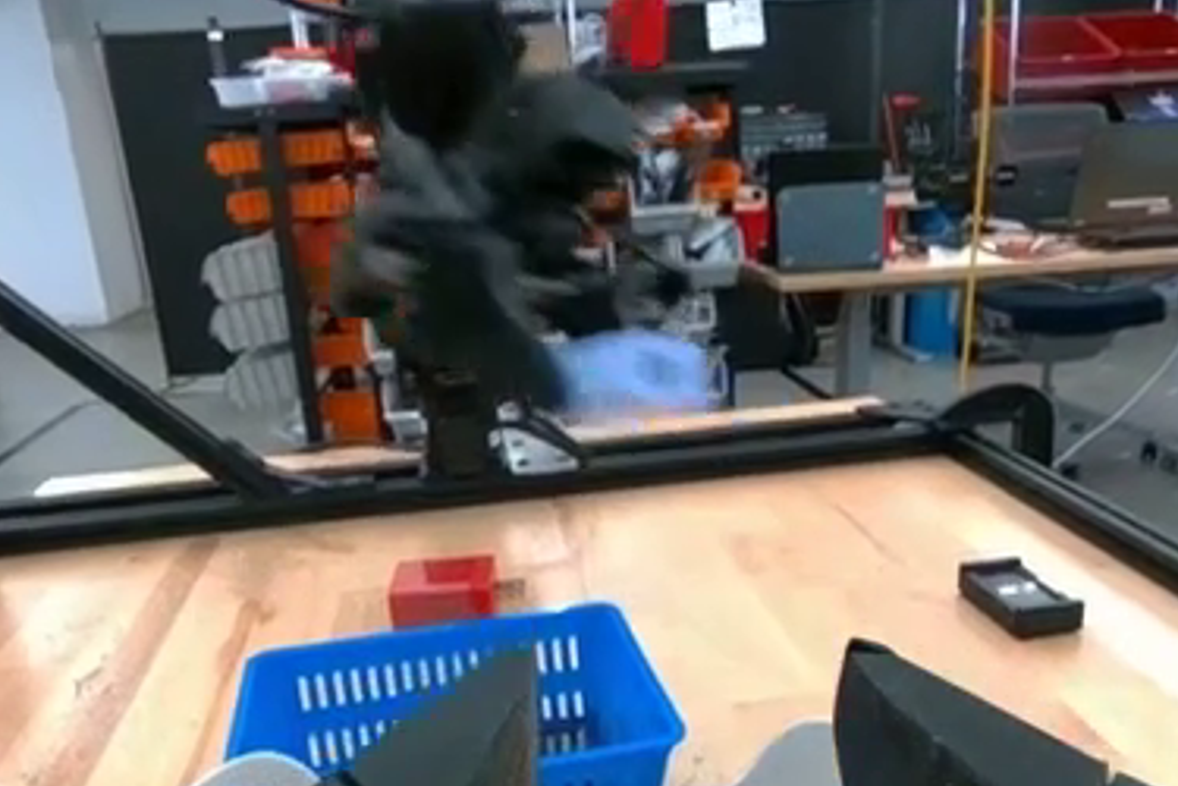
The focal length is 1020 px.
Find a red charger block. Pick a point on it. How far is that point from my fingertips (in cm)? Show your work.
Where the fingertips would meet: pixel (684, 685), depth ≈ 10.9 cm
Red charger block: pixel (444, 589), depth ≈ 52.3 cm
Ahead = object depth − fingertip depth = 52.3 − 10.9 = 41.4 cm
Right of the fingertips ≈ -8.3 cm
Down from the fingertips ≈ 2.1 cm
Straight-line distance = √(ahead² + right² + down²) = √(41.4² + (-8.3)² + 2.1²) = 42.3 cm
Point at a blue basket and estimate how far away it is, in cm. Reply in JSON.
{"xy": [325, 693], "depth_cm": 40.6}
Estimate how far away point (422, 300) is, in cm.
43.9
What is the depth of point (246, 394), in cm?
280.6
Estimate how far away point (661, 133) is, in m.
2.15
